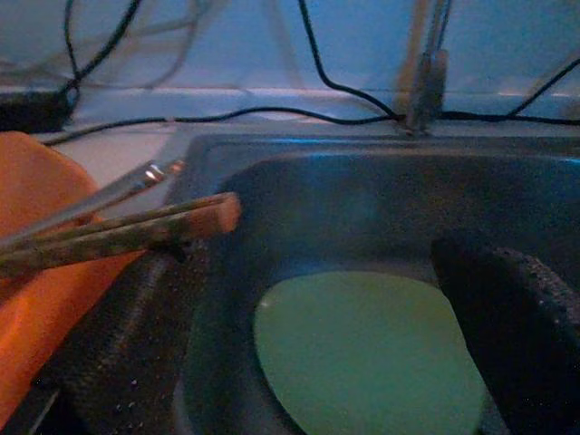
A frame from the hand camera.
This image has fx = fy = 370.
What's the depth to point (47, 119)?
0.389 m, roughly.
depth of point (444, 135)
The depth is 0.437 m.
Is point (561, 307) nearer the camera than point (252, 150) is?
yes
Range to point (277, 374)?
0.326 m.
